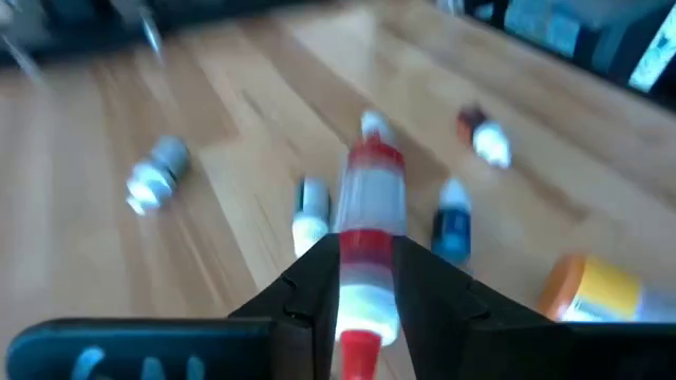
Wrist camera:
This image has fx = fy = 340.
to point at the red nozzle located at x=360, y=342 how must the gripper move in left right and up down
(1) left by 0.2 in, up by 0.8 in
(2) left by 0.2 in, down by 0.8 in
Answer: 2
distance camera the red nozzle located at x=360, y=342
(1) 4.0 in
(2) 6.3 in
Answer: 1
